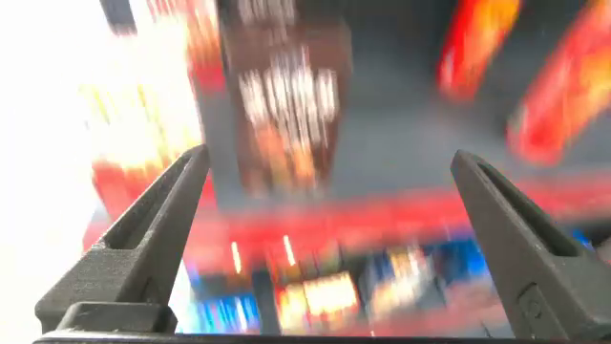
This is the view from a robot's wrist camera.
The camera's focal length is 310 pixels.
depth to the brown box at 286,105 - 10 in.
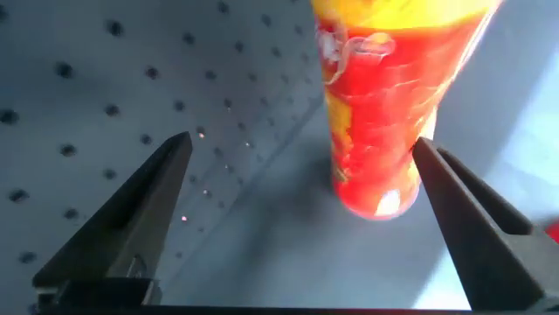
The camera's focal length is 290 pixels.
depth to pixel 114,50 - 4 in.
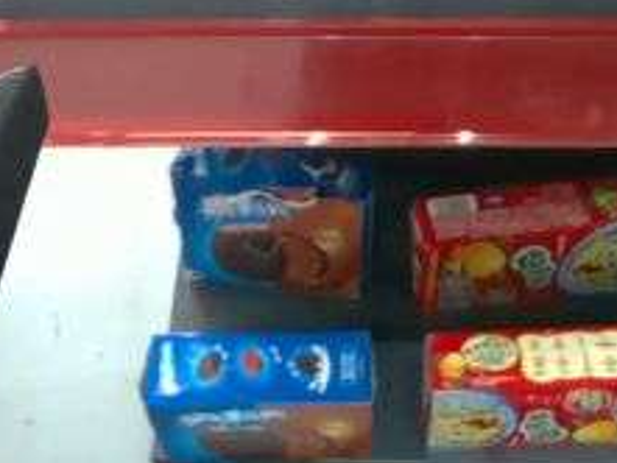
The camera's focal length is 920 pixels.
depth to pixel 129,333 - 53 in.
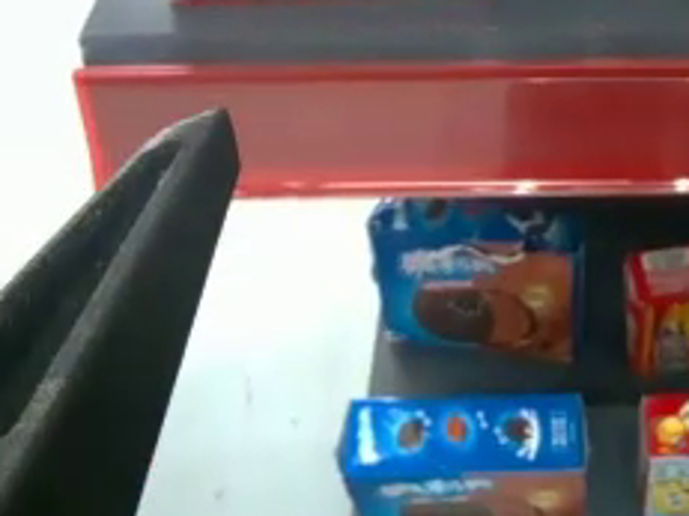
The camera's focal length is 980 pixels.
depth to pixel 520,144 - 11 in.
